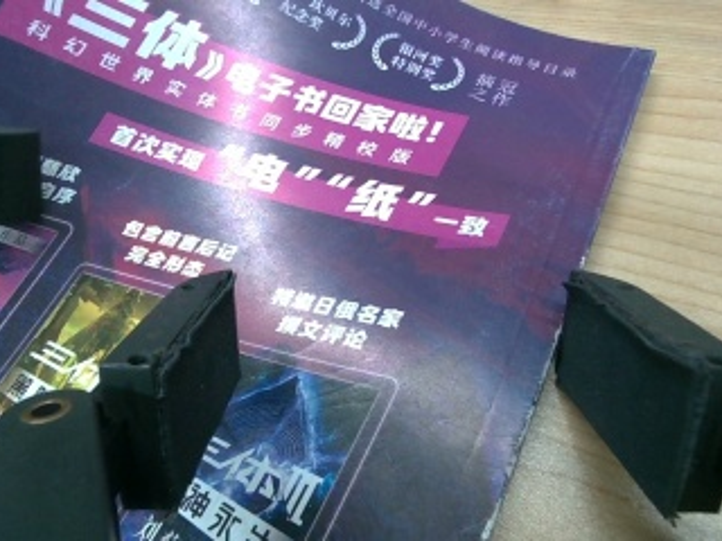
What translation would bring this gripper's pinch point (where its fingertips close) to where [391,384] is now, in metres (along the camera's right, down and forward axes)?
(-0.001, 0.017, -0.010)

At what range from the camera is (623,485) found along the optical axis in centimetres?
9.1

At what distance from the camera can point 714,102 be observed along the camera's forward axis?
13.5 centimetres

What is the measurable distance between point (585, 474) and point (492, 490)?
1.9 centimetres

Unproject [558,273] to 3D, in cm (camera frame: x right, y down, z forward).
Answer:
(4.4, 0.1, 10.9)

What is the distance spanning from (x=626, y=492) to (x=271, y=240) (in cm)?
9.6

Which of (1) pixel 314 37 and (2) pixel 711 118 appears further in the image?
(1) pixel 314 37

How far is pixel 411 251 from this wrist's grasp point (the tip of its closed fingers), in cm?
1.4

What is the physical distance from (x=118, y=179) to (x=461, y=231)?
0.094m

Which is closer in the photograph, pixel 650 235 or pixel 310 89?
pixel 650 235

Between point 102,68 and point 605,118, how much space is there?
0.144m

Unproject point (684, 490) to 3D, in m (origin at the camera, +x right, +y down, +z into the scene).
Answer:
(0.042, 0.029, 0.064)

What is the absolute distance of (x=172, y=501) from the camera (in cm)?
6.6

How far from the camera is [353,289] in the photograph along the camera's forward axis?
0.385 feet

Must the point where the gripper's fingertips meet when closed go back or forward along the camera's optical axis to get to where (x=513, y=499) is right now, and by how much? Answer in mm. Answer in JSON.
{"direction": "back", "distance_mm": 19}

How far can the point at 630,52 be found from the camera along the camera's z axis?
0.466 feet

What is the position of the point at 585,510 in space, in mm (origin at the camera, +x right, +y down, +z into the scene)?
(41, 44, 90)

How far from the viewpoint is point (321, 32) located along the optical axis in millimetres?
155

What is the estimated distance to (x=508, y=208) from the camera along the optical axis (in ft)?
0.398

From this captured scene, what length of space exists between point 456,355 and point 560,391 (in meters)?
0.023

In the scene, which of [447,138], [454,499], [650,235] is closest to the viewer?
[454,499]

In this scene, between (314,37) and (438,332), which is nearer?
(438,332)

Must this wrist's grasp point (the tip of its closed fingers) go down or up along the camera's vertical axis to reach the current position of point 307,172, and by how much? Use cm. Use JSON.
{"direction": "up", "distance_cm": 3.4}

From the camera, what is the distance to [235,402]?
10.8 centimetres

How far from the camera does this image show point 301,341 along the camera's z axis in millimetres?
113

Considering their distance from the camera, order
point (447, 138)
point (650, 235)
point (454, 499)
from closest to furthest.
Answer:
point (454, 499) < point (650, 235) < point (447, 138)
